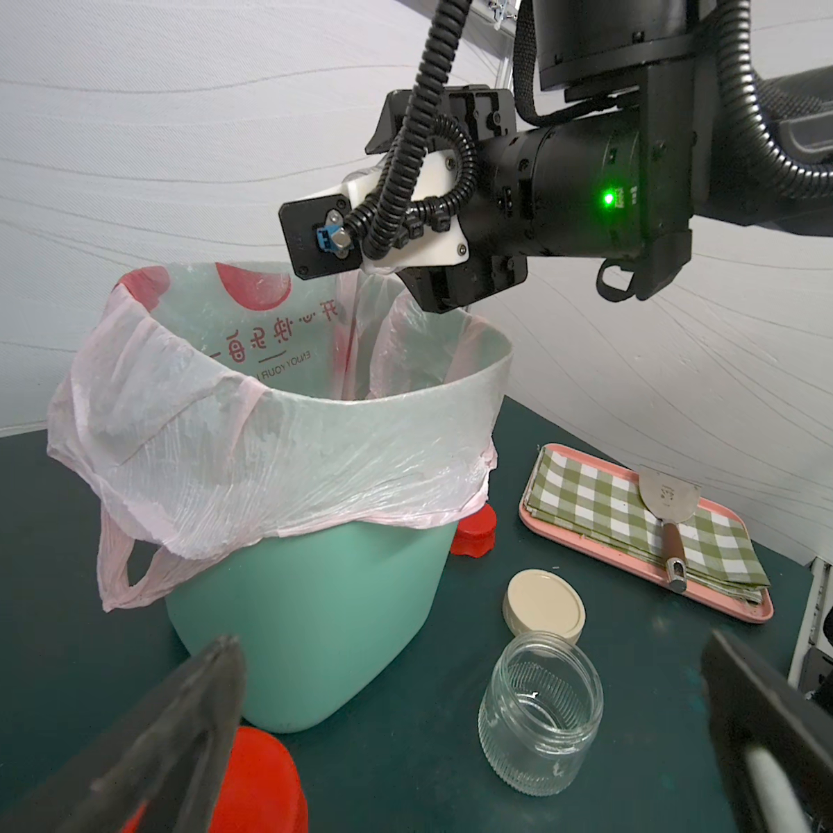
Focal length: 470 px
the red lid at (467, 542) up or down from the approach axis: Down
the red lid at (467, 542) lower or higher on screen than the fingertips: Higher
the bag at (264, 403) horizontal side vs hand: Left
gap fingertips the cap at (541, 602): 390 mm
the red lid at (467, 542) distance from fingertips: 416 mm
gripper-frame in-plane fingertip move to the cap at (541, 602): Right by 69 mm; down by 281 mm
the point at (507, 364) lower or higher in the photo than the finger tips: Higher
